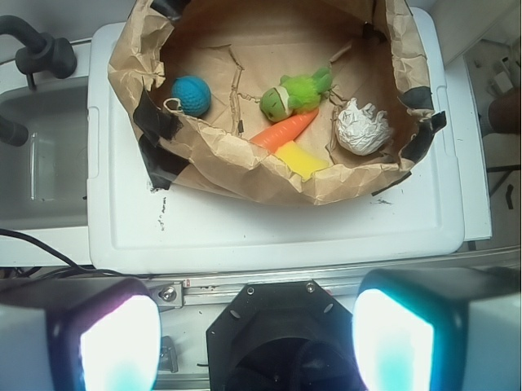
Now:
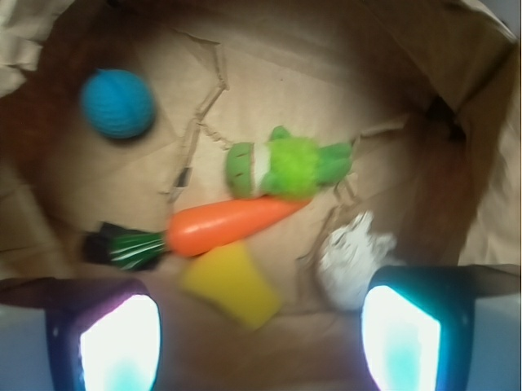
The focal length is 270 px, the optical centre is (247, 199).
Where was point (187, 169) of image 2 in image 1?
[240, 121]
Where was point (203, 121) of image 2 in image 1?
[238, 92]
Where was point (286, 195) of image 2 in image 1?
[304, 107]
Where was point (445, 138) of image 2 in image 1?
[378, 43]
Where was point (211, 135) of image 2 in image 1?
[245, 98]
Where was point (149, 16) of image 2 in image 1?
[182, 46]
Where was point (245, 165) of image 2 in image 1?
[276, 97]
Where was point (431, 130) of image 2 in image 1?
[369, 43]
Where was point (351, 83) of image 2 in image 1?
[312, 37]
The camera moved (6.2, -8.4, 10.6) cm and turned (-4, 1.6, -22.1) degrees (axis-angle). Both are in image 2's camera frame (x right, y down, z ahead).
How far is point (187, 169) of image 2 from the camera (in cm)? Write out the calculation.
Match in image 1: (240, 121)
Lens distortion: small
Without the rotation = (240, 121) rotated by (4, -1.6, 22.1) degrees = (267, 102)
Disparity in x = 267 - 187 = 80 px
Pixels from centre = 267 - 247 = 20 px
Depth = (focal length × move right - pixels from centre × move ahead) / disparity = (270 × 6.2 - 20 × 10.6) / 80 = (1674 - 212) / 80 = 1462 / 80 = 18.3 cm
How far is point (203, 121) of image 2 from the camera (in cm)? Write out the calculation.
Match in image 1: (238, 92)
Lens distortion: small
Without the rotation = (238, 92) rotated by (4, -1.6, 22.1) degrees = (276, 73)
Disparity in x = 276 - 203 = 73 px
Pixels from centre = 276 - 247 = 29 px
Depth = (focal length × move right - pixels from centre × move ahead) / disparity = (270 × 6.2 - 29 × 10.6) / 73 = (1674 - 307.4) / 73 = 1366.6 / 73 = 18.7 cm
